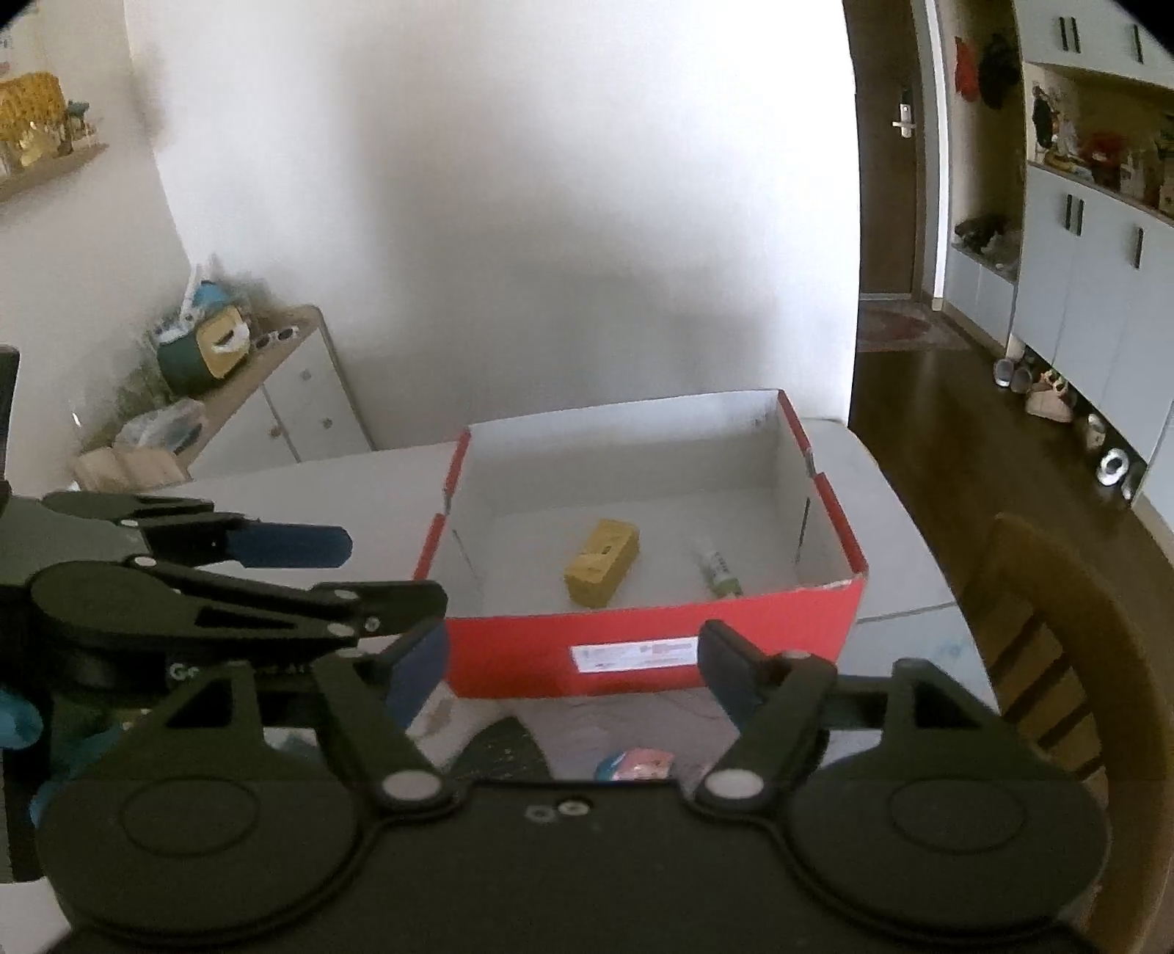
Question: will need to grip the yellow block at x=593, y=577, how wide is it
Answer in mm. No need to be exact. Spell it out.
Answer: forty millimetres

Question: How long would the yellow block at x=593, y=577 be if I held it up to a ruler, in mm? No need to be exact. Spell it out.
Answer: seventy-eight millimetres

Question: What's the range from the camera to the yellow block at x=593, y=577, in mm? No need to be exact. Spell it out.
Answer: four hundred eighteen millimetres

